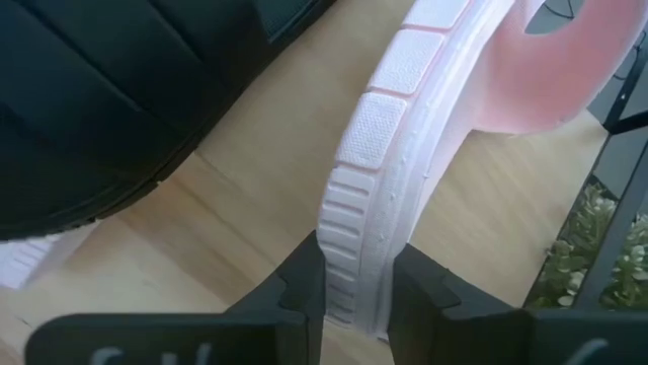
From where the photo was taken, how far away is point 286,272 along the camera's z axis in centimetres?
7.5

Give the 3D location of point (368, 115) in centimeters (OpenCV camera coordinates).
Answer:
(1.2, -1.8, 8.8)

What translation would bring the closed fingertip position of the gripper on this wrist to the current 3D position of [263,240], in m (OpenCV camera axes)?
(-0.062, 0.031, 0.183)

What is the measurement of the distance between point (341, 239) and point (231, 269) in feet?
0.73

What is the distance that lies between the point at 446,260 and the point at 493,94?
18.5 centimetres

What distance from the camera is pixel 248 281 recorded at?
0.28 m

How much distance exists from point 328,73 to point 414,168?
26.9cm

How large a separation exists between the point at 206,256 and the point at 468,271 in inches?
9.83

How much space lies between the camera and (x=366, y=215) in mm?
83

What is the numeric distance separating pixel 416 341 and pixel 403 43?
0.08 m

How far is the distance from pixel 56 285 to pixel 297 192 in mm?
200

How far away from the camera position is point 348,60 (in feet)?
1.11

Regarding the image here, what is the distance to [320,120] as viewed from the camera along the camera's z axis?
1.057 ft

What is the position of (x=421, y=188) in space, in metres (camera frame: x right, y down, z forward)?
(0.026, 0.001, 0.086)

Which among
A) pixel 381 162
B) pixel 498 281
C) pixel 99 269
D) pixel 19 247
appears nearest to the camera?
pixel 381 162

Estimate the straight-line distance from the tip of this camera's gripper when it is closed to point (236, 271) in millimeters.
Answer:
201

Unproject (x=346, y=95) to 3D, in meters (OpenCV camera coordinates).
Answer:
(0.025, -0.089, 0.333)

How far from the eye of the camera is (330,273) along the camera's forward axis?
0.09 metres

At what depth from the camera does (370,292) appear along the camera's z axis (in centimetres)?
8.7

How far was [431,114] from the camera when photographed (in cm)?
8.6

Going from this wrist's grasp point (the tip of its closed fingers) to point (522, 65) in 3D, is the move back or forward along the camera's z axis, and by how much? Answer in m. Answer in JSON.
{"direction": "forward", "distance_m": 0.070}

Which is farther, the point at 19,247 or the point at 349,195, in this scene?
the point at 19,247

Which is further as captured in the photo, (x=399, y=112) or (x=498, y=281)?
(x=498, y=281)

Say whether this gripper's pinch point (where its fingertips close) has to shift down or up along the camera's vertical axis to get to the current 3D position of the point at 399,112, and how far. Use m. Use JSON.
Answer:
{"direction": "up", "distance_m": 0.037}

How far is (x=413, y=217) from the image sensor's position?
0.09 metres

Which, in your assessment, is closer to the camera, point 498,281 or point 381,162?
point 381,162

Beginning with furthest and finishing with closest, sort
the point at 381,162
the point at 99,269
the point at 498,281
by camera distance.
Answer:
the point at 498,281
the point at 99,269
the point at 381,162
